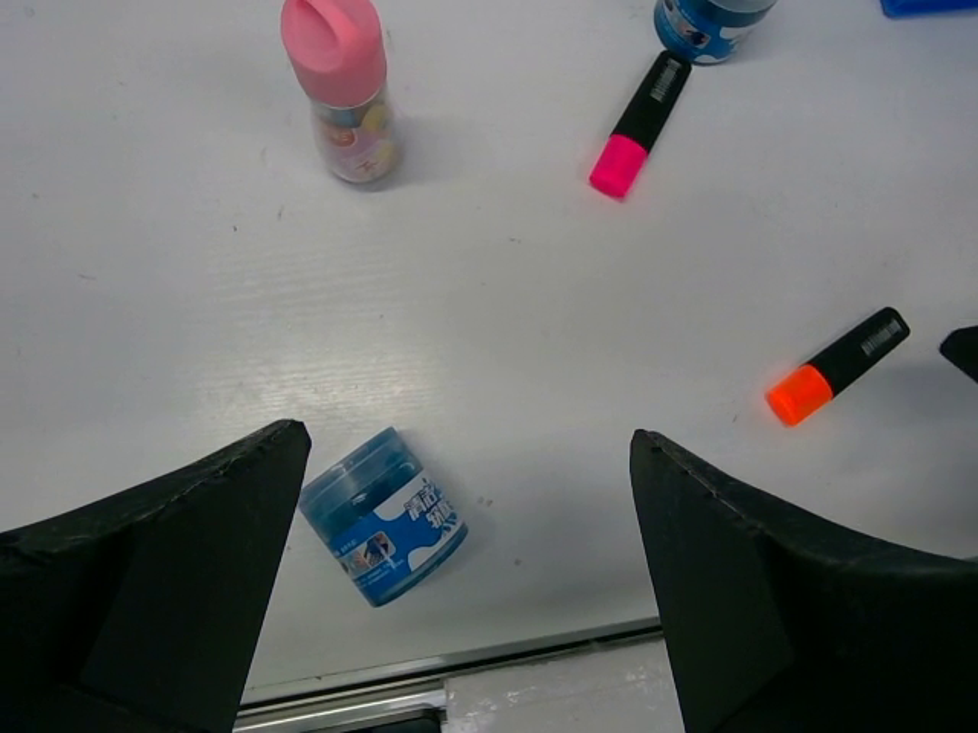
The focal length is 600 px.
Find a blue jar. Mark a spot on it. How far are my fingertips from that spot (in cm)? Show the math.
Where the fingertips would meet: pixel (464, 439), depth ≈ 14.9 cm
Blue jar: pixel (375, 507), depth ≈ 28.8 cm
Forward = object depth − fingertip depth = 28.8 − 14.9 = 13.9 cm
Right of the fingertips ≈ -4.9 cm
Down from the fingertips ≈ 4.8 cm
Total distance = √(forward² + right² + down²) = √(13.9² + (-4.9)² + 4.8²) = 15.5 cm
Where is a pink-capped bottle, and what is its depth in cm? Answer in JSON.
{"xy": [330, 37], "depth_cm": 24.2}
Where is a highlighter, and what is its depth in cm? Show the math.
Position in the image: (816, 382)
Edges: (826, 349), (851, 382)
Span in the image = √((851 − 826)² + (382 − 349)²) = 41 px
Physical span ≈ 2.5 cm
Depth = focal length × physical span ÷ span in the image = 600 × 2.5 ÷ 41 = 36.6 cm
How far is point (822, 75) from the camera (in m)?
0.406
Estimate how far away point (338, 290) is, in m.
0.358
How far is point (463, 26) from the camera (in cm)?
38.3
